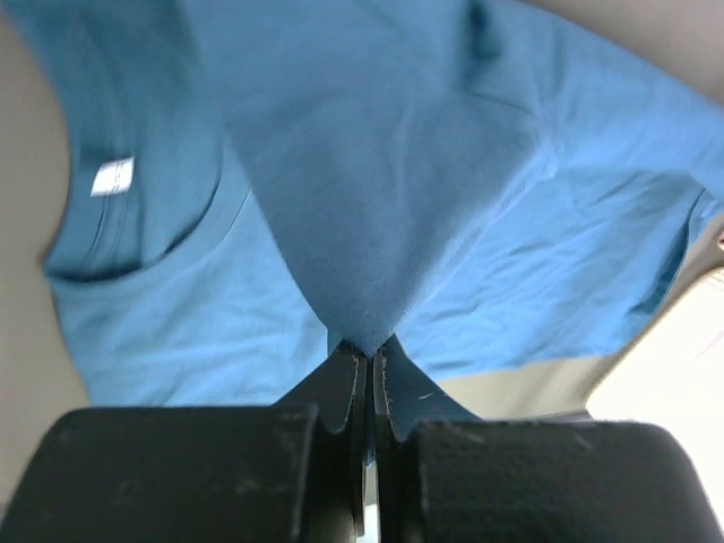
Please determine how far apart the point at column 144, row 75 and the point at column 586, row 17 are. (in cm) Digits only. 26.4
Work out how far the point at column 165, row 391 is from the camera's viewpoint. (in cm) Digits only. 33.9
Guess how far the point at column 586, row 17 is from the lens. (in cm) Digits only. 27.8
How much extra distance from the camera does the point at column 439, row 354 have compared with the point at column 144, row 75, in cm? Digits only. 26.4
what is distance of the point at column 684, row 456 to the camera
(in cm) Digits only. 3.2
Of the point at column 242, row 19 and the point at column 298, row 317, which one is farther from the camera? point at column 298, row 317
